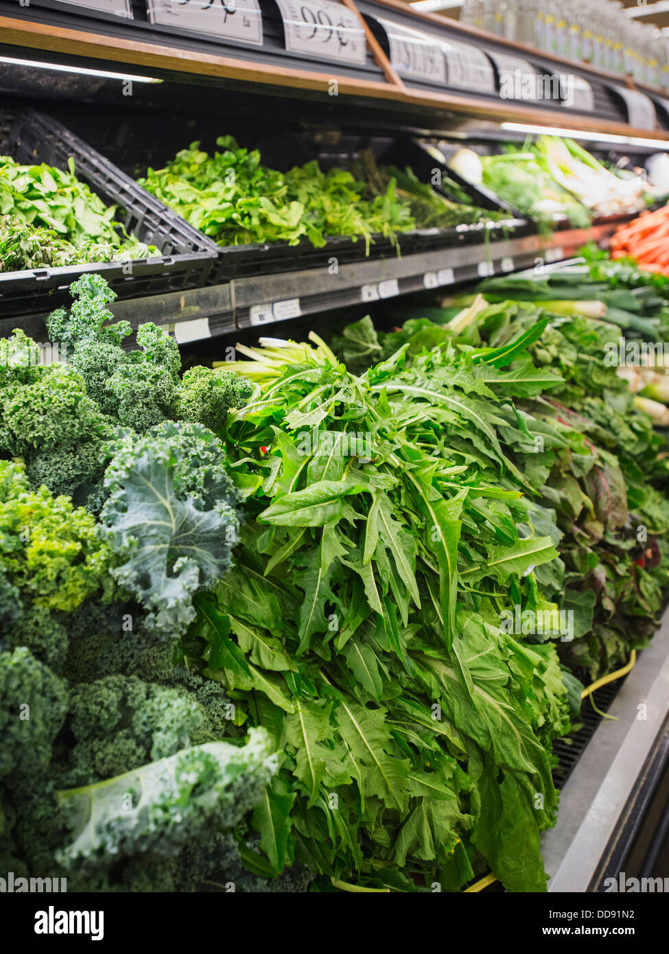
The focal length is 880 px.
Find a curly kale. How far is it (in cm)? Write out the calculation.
Location: (167, 801)
Edges: (60, 853), (278, 761)
Span in the image = √((278 − 60)² + (853 − 761)²) = 237 px
Real span ≈ 14.9 cm
Distance from the camera = focal length × real span ÷ span in the image = 880 × 14.9 ÷ 237 = 55.3 cm
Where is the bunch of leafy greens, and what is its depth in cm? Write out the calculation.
Location: (392, 618)
Edges: (369, 369), (415, 888)
Span in the image = √((415 − 369)² + (888 − 369)²) = 521 px
Real span ≈ 45.0 cm
Distance from the camera = focal length × real span ÷ span in the image = 880 × 45.0 ÷ 521 = 76.0 cm
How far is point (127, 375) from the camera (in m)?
0.730
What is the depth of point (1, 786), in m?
0.563
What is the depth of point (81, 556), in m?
0.629
